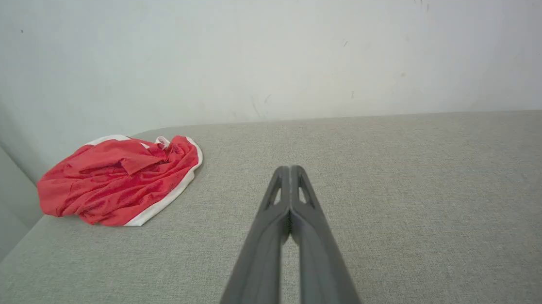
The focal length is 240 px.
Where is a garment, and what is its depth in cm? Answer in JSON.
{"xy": [119, 180], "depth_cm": 29.5}
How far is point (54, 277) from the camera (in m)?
0.24
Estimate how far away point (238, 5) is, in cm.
51.0
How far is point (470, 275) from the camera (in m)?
0.22
